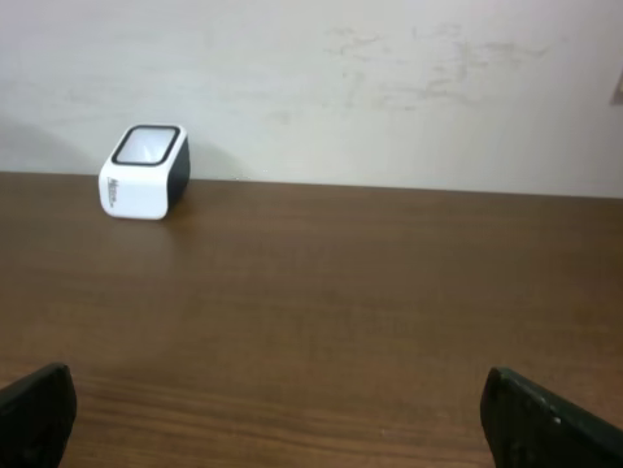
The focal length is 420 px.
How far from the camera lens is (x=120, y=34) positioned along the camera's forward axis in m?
0.55

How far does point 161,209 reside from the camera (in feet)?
1.68

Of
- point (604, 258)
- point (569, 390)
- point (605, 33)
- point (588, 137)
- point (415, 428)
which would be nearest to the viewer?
point (415, 428)

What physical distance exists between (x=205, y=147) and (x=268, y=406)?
0.43 meters

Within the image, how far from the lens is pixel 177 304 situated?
0.38 m

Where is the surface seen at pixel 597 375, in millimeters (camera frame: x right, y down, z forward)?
(213, 105, 332)

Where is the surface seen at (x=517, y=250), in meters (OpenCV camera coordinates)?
(0.227, 0.018, 0.486)

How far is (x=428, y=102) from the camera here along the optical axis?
1.864ft

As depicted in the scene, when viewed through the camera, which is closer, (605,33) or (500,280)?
(500,280)

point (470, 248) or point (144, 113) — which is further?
point (144, 113)

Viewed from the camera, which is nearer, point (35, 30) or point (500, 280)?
point (500, 280)

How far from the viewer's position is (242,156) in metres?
0.62

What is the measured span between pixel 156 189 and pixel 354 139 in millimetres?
280

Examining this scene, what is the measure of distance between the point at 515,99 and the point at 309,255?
0.34 m

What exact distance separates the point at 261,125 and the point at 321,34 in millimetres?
144

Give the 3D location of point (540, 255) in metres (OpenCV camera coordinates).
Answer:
(0.247, 0.023, 0.477)

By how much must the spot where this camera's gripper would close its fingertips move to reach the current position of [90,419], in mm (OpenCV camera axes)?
(-143, 92, 179)

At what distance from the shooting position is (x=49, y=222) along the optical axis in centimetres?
50.9

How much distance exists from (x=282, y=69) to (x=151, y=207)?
0.822 ft

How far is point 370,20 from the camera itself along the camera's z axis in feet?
1.72

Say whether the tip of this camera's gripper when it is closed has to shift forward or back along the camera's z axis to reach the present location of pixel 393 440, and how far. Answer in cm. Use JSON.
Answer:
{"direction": "forward", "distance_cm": 18.0}

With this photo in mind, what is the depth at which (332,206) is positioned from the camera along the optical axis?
0.57 m

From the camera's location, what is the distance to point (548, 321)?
0.38m

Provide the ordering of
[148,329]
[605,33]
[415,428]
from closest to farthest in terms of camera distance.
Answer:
1. [415,428]
2. [148,329]
3. [605,33]

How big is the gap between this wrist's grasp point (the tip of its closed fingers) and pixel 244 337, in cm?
26.4

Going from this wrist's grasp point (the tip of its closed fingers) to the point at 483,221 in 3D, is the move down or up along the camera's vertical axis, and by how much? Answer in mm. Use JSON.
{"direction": "up", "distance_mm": 50}

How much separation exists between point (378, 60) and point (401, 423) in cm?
43.6
